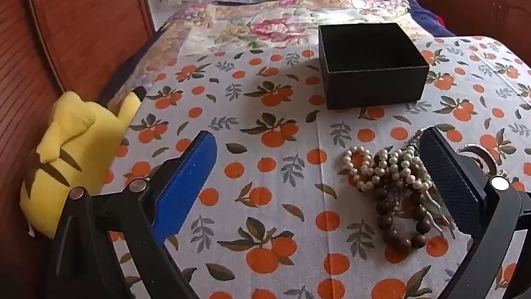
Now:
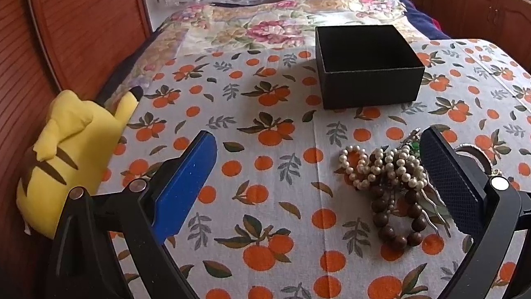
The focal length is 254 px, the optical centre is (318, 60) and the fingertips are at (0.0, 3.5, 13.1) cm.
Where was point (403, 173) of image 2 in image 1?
[408, 175]
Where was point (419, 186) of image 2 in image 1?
[424, 188]
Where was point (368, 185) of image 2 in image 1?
[372, 186]
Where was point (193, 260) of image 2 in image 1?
[196, 263]
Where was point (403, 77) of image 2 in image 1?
[407, 76]
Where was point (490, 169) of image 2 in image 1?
[495, 169]
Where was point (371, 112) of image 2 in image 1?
[375, 112]
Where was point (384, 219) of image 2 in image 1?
[388, 221]
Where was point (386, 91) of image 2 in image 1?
[389, 91]
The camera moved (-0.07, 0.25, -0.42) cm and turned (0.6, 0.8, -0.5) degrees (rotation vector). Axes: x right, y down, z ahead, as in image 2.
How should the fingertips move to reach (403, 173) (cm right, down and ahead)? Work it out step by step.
Match in image 1: (408, 175)
Lens distortion: too large to triangulate
Depth by eye ≈ 20.1 cm
Right of the camera ≈ 7.6 cm
Down from the camera ≈ 10.1 cm
From the fingertips = (right, down, depth) − fingertips = (7.6, 10.1, 20.1) − (0.0, 3.5, 13.1) = (7.6, 6.6, 7.0) cm
Would the fingertips close on that exact spot? no
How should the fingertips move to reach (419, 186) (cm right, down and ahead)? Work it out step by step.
Match in image 1: (424, 188)
Lens distortion: too large to triangulate
Depth by eye ≈ 20.0 cm
Right of the camera ≈ 9.4 cm
Down from the camera ≈ 11.7 cm
From the fingertips = (right, down, depth) − fingertips = (9.4, 11.7, 20.0) − (0.0, 3.5, 13.1) = (9.4, 8.2, 6.9) cm
Would the fingertips close on that exact spot? no
